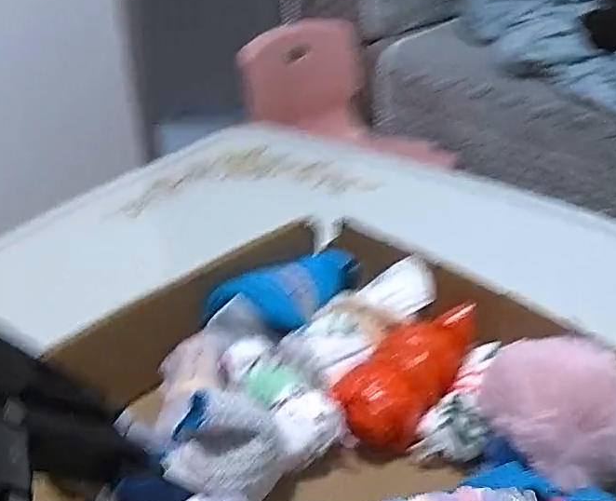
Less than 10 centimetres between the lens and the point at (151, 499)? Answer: no
